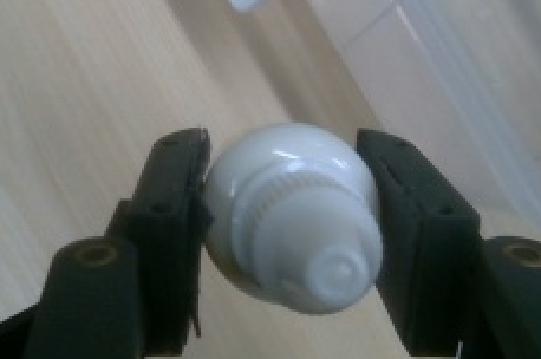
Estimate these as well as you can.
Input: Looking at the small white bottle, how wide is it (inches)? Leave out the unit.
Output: 1.0
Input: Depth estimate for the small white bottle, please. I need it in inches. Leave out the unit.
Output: 3.0
